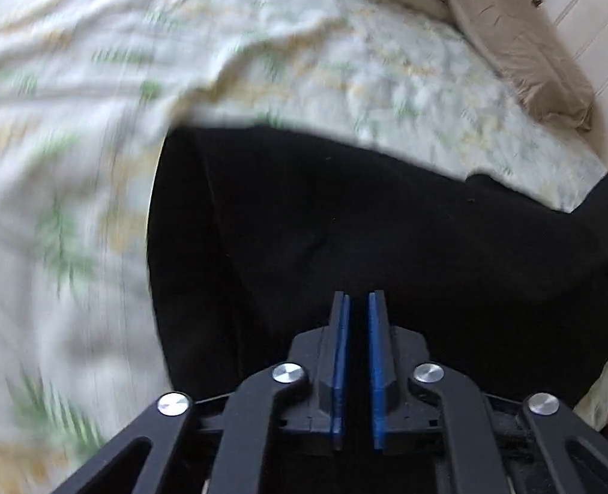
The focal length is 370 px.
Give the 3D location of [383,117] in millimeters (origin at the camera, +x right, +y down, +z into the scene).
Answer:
(80, -131, 356)

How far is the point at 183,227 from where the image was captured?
0.538 feet

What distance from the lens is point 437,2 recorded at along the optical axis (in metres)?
0.709

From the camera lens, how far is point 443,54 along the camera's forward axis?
597mm

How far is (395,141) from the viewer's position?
13.37 inches

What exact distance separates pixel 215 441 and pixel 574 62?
109.4 centimetres

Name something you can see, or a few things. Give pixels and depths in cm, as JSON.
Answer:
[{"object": "beige pillow", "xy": [516, 55], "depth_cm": 61.5}]

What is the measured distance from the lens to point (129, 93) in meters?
0.227

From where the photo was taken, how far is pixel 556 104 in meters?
0.635

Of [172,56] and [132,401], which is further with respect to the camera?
[172,56]

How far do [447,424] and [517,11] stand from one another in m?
1.025

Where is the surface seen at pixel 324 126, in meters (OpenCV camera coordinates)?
(0.016, -0.104, 0.308)

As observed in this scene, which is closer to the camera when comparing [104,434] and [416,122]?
[104,434]

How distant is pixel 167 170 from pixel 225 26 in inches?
10.07

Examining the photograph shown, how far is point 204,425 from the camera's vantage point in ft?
0.237

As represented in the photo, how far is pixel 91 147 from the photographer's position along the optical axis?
18.8cm

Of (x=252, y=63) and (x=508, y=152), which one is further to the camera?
(x=508, y=152)
